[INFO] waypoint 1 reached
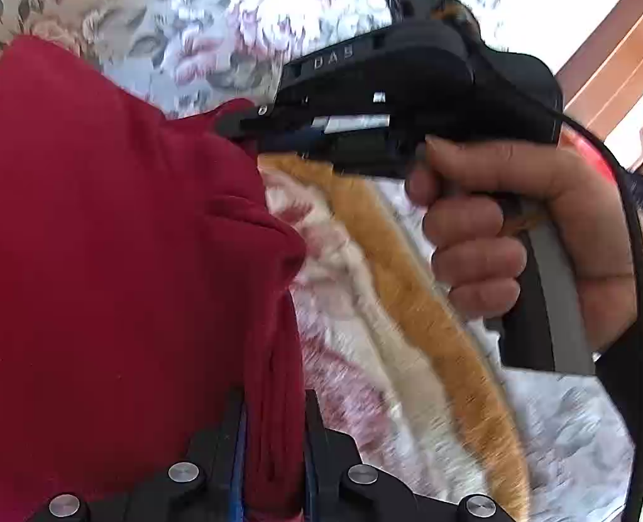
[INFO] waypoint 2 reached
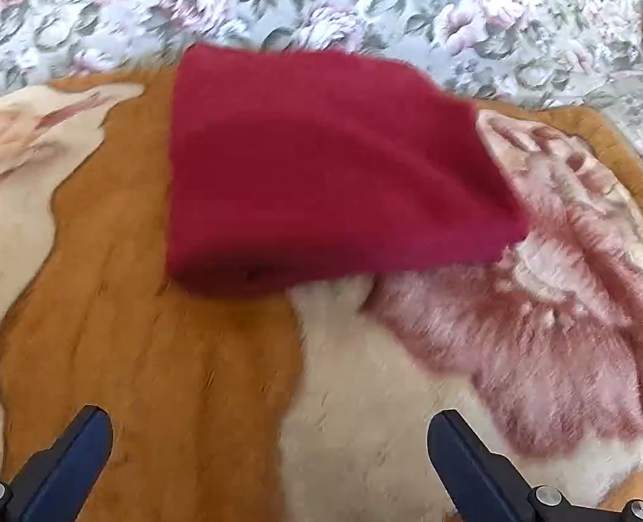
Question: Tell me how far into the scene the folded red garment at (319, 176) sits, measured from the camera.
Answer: ~18.3 cm.

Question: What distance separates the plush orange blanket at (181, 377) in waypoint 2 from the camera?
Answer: ~14.8 cm.

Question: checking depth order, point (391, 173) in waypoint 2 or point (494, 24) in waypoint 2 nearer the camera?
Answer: Point (391, 173) in waypoint 2.

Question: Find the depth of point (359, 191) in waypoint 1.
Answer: ~43.0 cm.

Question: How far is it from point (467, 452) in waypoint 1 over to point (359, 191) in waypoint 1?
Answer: ~29.0 cm.

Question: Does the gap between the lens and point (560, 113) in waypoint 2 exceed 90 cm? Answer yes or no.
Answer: No.

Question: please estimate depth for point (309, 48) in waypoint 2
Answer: ~39.7 cm.

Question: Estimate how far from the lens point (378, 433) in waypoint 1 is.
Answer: ~22.6 cm.

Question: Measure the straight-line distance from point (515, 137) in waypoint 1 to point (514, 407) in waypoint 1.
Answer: ~22.9 cm.

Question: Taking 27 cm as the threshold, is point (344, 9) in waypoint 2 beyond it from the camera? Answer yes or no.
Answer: Yes.

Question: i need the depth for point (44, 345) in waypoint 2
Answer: ~14.5 cm.

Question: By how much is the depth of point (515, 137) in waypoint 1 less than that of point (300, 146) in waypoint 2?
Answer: 4.9 cm.

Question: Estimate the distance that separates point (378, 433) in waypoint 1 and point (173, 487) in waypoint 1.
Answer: ~18.8 cm.

